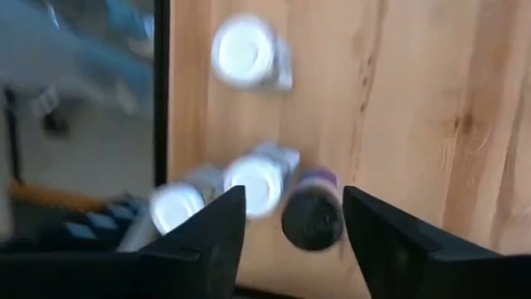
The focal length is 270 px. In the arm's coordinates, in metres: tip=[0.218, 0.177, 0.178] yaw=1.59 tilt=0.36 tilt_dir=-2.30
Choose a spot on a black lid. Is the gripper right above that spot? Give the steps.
Black lid: at (311, 218)
Spot straight below the gripper: (327, 147)
Gap right in the image ≈ -0.003 m
Gap up in the image ≈ -0.040 m
Image right, in the arm's axes = (cos(yaw), sin(yaw)) = (cos(1.59), sin(1.59)) = (-0.019, 1.000)
Image up, in the arm's axes = (-sin(yaw), cos(yaw)) = (-1.000, -0.019)
Move = gap right × image right + gap up × image up = -0.003 × (-0.019, 1.000) + (-0.040) × (-1.000, -0.019) = (0.040, -0.002) m
New position = tip + move = (0.218, 0.177) + (0.040, -0.002) = (0.258, 0.175) m
Length of the move = √(0.040² + (-0.002)²) = 0.040 m
Lined up (within 0.02 m)? 0.040 ≥ 0.02, so no
